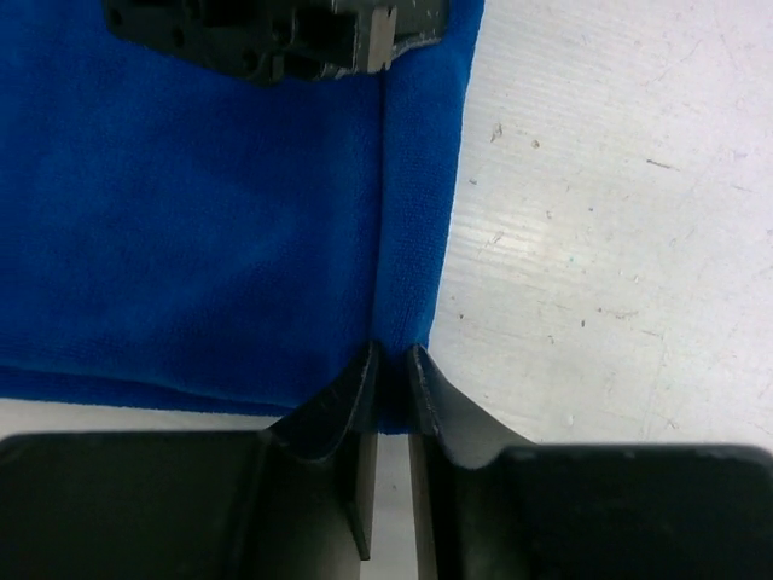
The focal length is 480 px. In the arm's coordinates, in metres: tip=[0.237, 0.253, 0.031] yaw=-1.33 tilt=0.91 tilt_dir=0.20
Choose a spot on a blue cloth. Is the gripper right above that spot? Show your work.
Blue cloth: at (213, 235)
Going straight down, the gripper lands at: (391, 354)
Error right in the image ≈ -0.059 m
Error up in the image ≈ 0.039 m
Image right, in the arm's axes = (cos(yaw), sin(yaw)) = (cos(-1.33), sin(-1.33)) = (0.238, -0.971)
Image up, in the arm's axes = (-sin(yaw), cos(yaw)) = (0.971, 0.238)
Move = error right × image right + error up × image up = -0.059 × (0.238, -0.971) + 0.039 × (0.971, 0.238) = (0.024, 0.067) m
Target = tip + move = (0.237, 0.253) + (0.024, 0.067) = (0.261, 0.320) m
Distance to move = √(0.024² + 0.067²) = 0.071 m
Lined up (within 0.02 m)? 0.071 ≥ 0.02, so no
